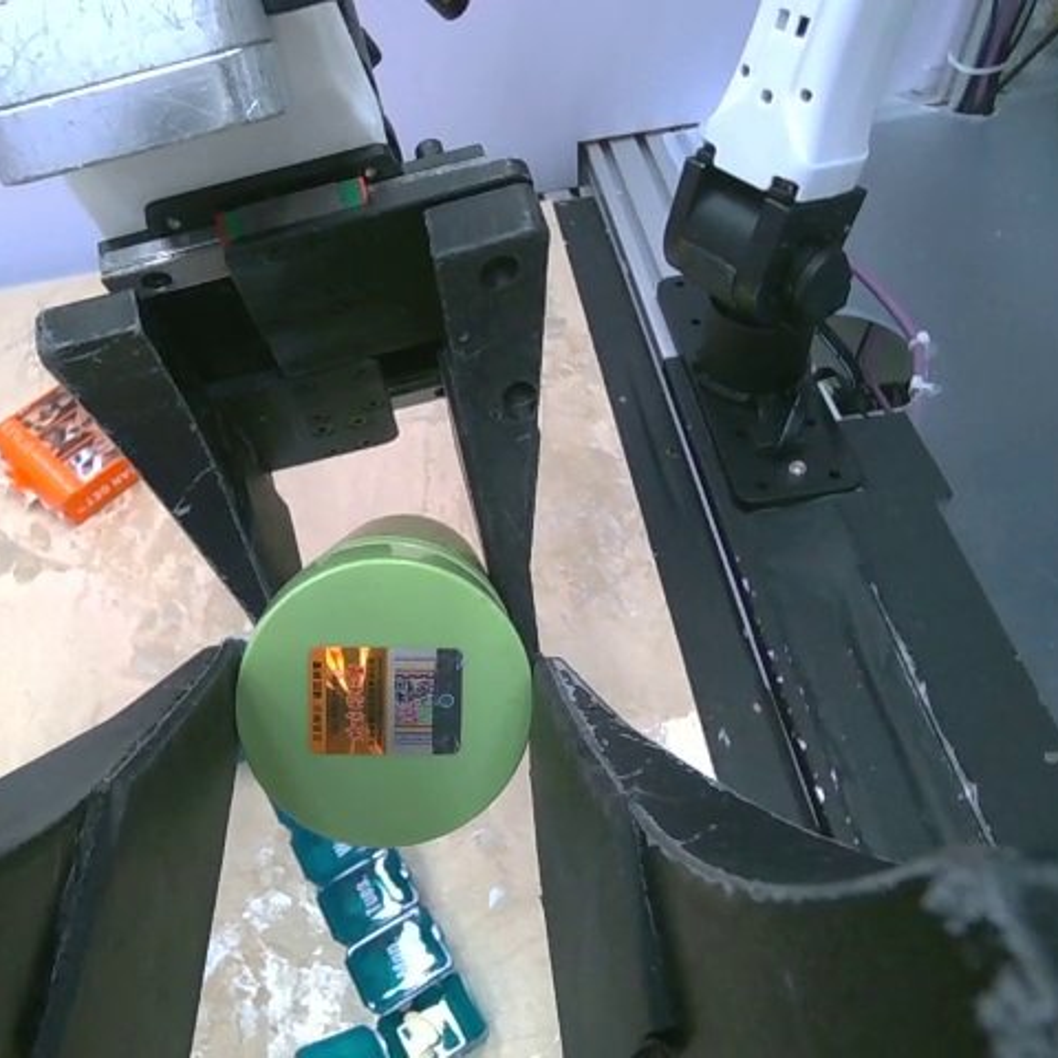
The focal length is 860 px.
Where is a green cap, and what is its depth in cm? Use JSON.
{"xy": [386, 607], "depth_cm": 13.9}
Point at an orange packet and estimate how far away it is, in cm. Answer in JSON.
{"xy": [67, 455], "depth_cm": 54.7}
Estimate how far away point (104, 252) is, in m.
0.171
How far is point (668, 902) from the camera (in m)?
0.064
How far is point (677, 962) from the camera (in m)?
0.063
